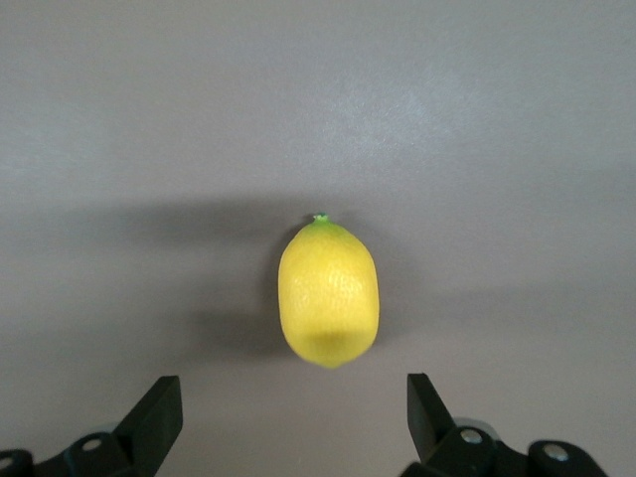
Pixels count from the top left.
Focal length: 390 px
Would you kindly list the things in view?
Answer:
A lemon and two black gripper fingers.
Say the depth of point (245, 412). Report lengths in inches.
Answer:
The camera is 11.1 in from point (245, 412).
Find the depth of point (196, 22). Report lengths in inches.
Answer:
Roughly 9.1 in from the viewpoint.
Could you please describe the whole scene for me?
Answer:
A single yellow lemon with a green tip rests on a plain grey surface, casting soft shadows around it. Two black gripper fingers reach in from the bottom corners of the view.
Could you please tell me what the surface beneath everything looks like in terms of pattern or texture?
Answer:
It is plain grey and unpatterned, with a slight sheen where it catches the light.
